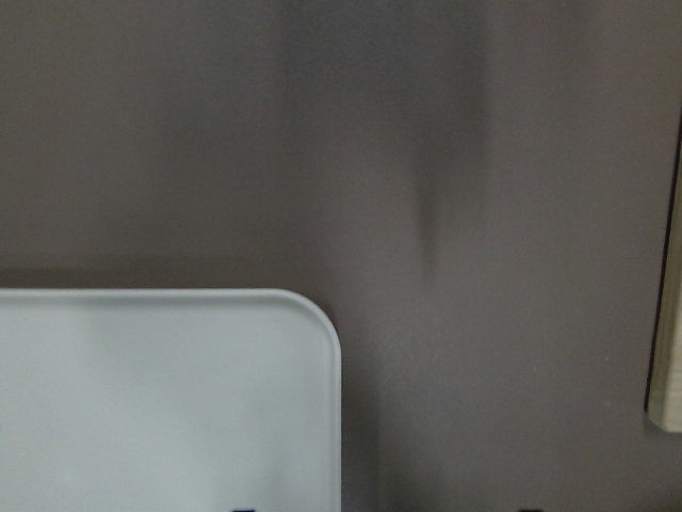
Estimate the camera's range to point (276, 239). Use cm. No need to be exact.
25 centimetres

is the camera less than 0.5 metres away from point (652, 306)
yes

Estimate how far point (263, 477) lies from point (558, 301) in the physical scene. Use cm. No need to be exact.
19 centimetres

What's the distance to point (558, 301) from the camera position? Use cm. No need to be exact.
25 centimetres

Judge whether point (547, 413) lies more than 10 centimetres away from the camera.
yes

